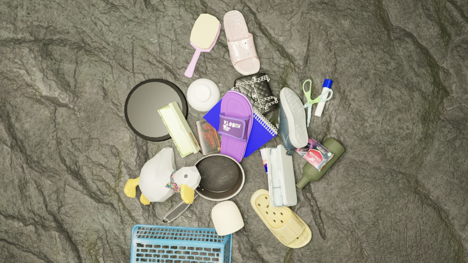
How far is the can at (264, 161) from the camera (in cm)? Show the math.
Edge pixels: (267, 147), (266, 172)
True size across the line of sight ≈ 9.0 cm
Size in pixels = √((267 − 266)² + (172 − 147)²) = 25 px
Focal length ≈ 340 px
Depth = focal length × true size ÷ size in pixels = 340 × 9.0 ÷ 25 = 122.4 cm
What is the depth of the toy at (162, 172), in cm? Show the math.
Edge pixels: (126, 181), (200, 181)
True size across the line of sight ≈ 24.3 cm
Size in pixels = 200 − 126 = 74 px
Depth = focal length × true size ÷ size in pixels = 340 × 24.3 ÷ 74 = 111.6 cm
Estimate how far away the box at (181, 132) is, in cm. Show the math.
Edge pixels: (169, 103), (195, 153)
True size across the line of sight ≈ 19.2 cm
Size in pixels = √((195 − 169)² + (153 − 103)²) = 56 px
Depth = focal length × true size ÷ size in pixels = 340 × 19.2 ÷ 56 = 116.6 cm
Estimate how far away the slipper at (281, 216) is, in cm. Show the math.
Edge pixels: (253, 193), (306, 245)
True size across the line of sight ≈ 25.6 cm
Size in pixels = √((306 − 253)² + (245 − 193)²) = 74 px
Depth = focal length × true size ÷ size in pixels = 340 × 25.6 ÷ 74 = 117.6 cm
